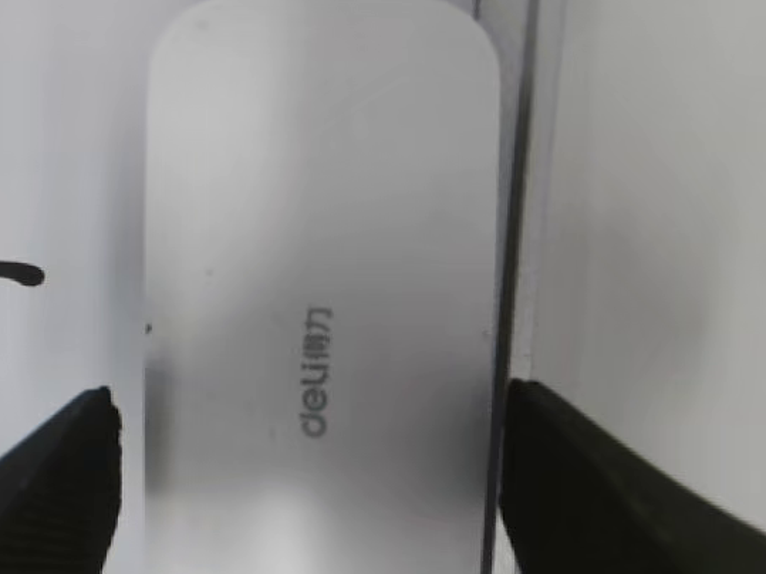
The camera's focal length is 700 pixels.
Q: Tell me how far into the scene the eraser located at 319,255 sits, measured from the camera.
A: about 13 cm
